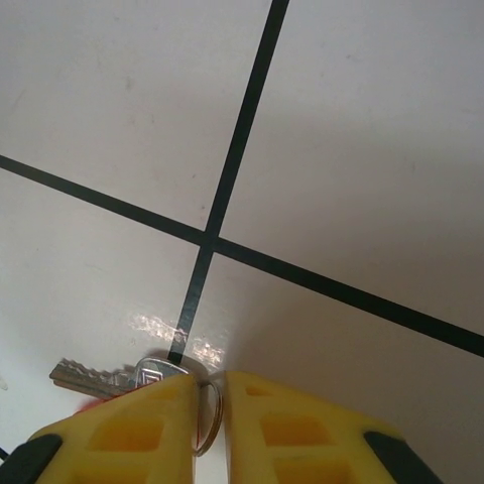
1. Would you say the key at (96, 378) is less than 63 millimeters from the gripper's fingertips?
yes
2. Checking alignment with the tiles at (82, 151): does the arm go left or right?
left
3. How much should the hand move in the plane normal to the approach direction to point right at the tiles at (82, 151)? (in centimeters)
left by 3.7 centimeters, up by 4.5 centimeters
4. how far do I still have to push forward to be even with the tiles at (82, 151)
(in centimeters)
4.7 centimeters
